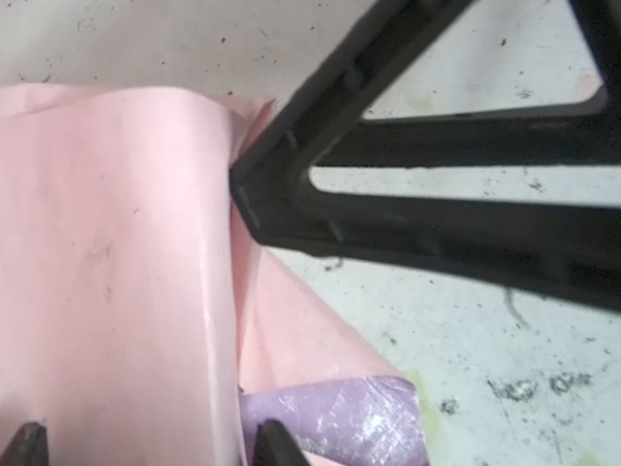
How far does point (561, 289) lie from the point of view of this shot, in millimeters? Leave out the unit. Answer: 79
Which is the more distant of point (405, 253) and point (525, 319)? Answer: point (525, 319)
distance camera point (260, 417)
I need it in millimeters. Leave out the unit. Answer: 143
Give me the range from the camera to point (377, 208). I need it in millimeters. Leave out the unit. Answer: 90
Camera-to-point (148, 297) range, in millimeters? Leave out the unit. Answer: 91
